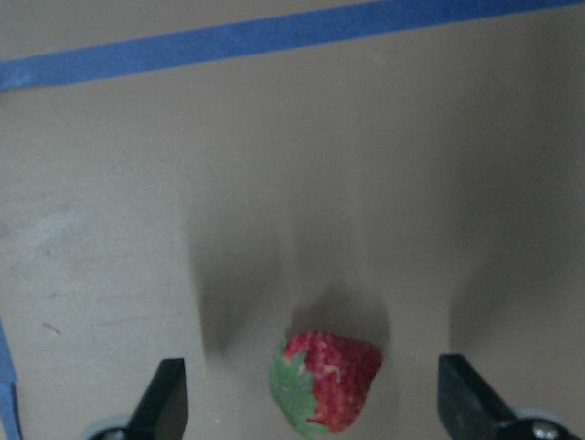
sideways alignment to the green leafy cap at pixel (290, 381): Left by 0.8cm.
the green leafy cap at pixel (290, 381) depth from viewpoint: 13.6cm.
